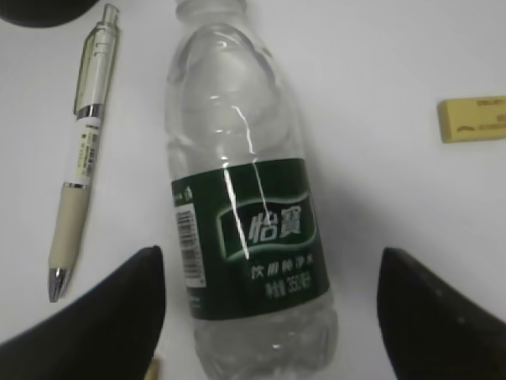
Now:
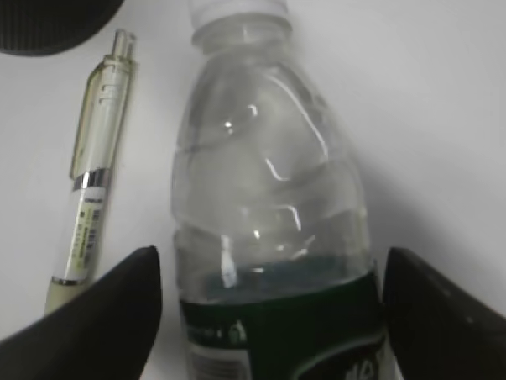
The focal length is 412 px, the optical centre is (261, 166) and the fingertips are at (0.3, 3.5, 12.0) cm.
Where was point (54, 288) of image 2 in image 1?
[66, 190]
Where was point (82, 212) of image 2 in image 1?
[84, 134]
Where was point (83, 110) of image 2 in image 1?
[82, 62]
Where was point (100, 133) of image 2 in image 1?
[95, 78]
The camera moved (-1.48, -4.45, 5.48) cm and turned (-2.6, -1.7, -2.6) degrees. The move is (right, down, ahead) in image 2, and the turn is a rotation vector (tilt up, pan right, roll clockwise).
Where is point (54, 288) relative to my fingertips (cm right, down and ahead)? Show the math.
Match in image 1: (66, 190)
Lens distortion: small
Corrected for the turn = (66, 190) rotated by (2.6, 1.7, 2.6) degrees = (81, 163)
Parallax in y = 163 - 288 = -125 px
Pixels from centre = 163 - 166 = -3 px
Depth = (focal length * move down - pixels from centre * move ahead) / parallax = (412 * (-4.45) - (-3) * 5.48) / (-125) = (-1833.4 - (-16.44)) / (-125) = -1816.96 / (-125) = 14.5 cm
Right of the camera = (x - centre x) * depth / focal length = (54 - 261) * 14.5 / 412 = -7.3 cm
Down from the camera = (y - centre y) * depth / focal length = (288 - 166) * 14.5 / 412 = 4.3 cm
From the fingertips = (right, down, depth) - fingertips = (-7.3, 4.3, 14.5) - (0.3, 3.5, 12.0) = (-7.6, 0.8, 2.5) cm
Would closing now pinch that exact spot? no
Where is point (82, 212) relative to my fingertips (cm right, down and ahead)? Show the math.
Match in image 1: (84, 134)
Lens distortion: small
Corrected for the turn = (84, 134) rotated by (2.6, 1.7, 2.6) degrees = (99, 108)
Parallax in y = 108 - 212 = -104 px
Pixels from centre = 108 - 166 = -58 px
Depth = (focal length * move down - pixels from centre * move ahead) / parallax = (412 * (-4.45) - (-58) * 5.48) / (-104) = (-1833.4 - (-317.84)) / (-104) = -1515.56 / (-104) = 14.6 cm
Right of the camera = (x - centre x) * depth / focal length = (82 - 261) * 14.6 / 412 = -6.3 cm
Down from the camera = (y - centre y) * depth / focal length = (212 - 166) * 14.6 / 412 = 1.6 cm
From the fingertips = (right, down, depth) - fingertips = (-6.3, 1.6, 14.6) - (0.3, 3.5, 12.0) = (-6.6, -1.9, 2.6) cm
Would closing now pinch that exact spot? no
